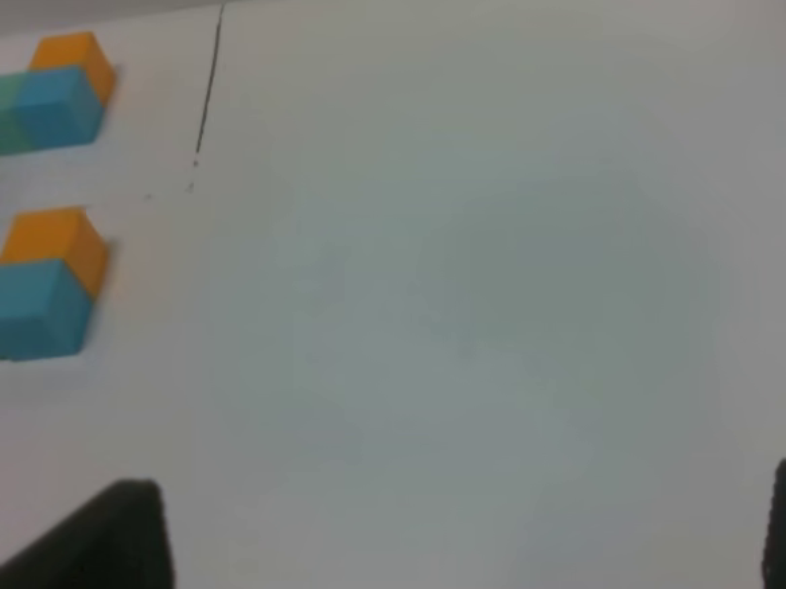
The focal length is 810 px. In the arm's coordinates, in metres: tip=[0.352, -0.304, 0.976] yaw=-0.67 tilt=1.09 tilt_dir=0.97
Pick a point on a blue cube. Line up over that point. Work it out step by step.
Blue cube: at (41, 308)
Where the gripper would land: below the picture
Error right in the picture ≈ -0.218 m
Error up in the picture ≈ 0.205 m
Picture right, in the arm's axes = (cos(yaw), sin(yaw)) = (cos(-0.67), sin(-0.67)) = (0.784, -0.621)
Picture up, in the arm's axes = (-sin(yaw), cos(yaw)) = (0.621, 0.784)
Move = error right × picture right + error up × picture up = -0.218 × (0.784, -0.621) + 0.205 × (0.621, 0.784) = (-0.044, 0.296) m
Target = tip + move = (0.352, -0.304) + (-0.044, 0.296) = (0.308, -0.008) m
Distance to move = √((-0.044)² + 0.296²) = 0.299 m
Lined up before the move (within 0.02 m)? 0.299 ≥ 0.02, so no
